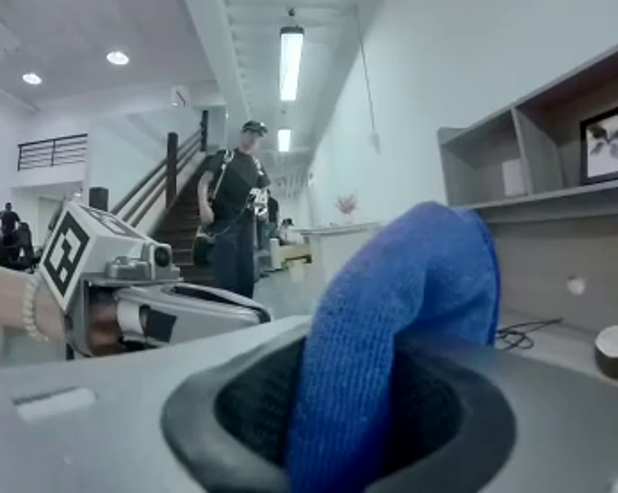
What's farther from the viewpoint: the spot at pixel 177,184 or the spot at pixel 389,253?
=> spot at pixel 177,184
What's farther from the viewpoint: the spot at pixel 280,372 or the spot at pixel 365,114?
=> spot at pixel 365,114
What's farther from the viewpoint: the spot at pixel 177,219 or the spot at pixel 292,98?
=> spot at pixel 177,219
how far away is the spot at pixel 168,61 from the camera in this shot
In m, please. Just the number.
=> 3.1
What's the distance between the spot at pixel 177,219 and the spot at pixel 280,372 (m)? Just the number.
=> 4.2
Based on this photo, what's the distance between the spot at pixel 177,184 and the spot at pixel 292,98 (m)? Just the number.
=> 2.4
